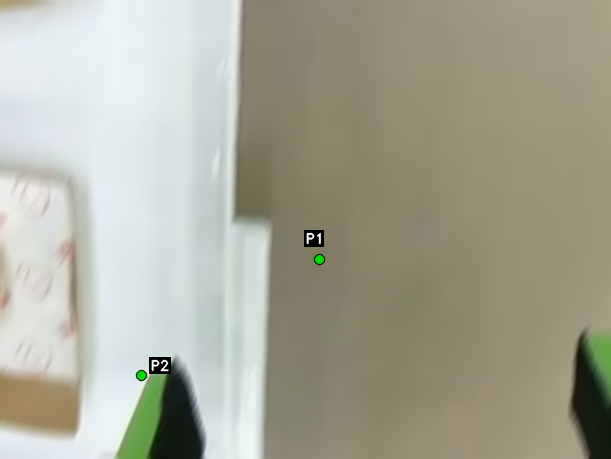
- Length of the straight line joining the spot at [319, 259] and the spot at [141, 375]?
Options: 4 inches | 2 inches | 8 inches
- 4 inches
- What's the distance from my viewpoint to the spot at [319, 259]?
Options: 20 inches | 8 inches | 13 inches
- 13 inches
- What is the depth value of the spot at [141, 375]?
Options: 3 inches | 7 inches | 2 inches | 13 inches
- 13 inches
